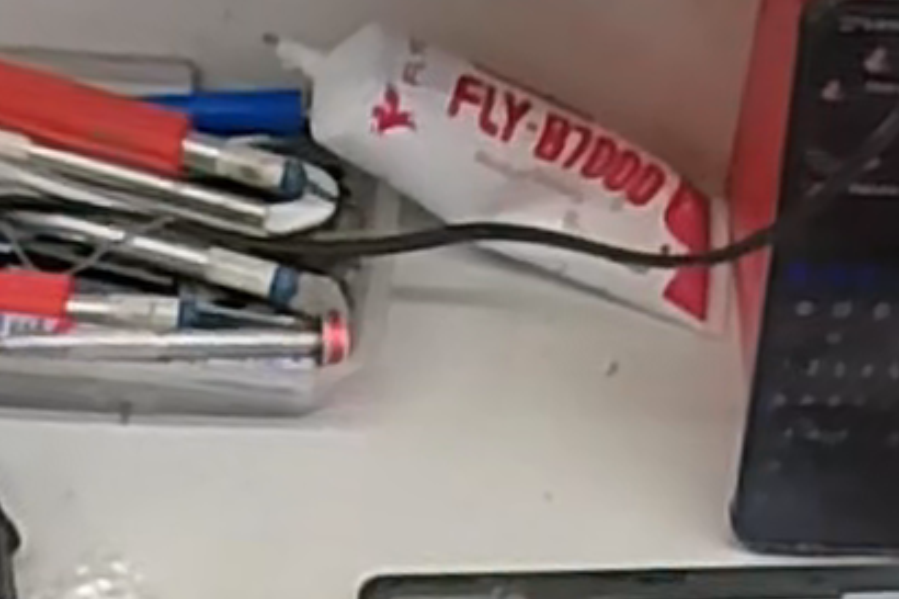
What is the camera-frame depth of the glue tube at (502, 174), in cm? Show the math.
Edges: (275, 47), (709, 243)
Real size across the view ~ 14.3 cm
Apparent size = sqrt((709 - 275)**2 + (243 - 47)**2) = 476 px
Focal length ~ 1740 px
Depth = focal length * real size / apparent size = 1740 * 14.3 / 476 = 52.3 cm
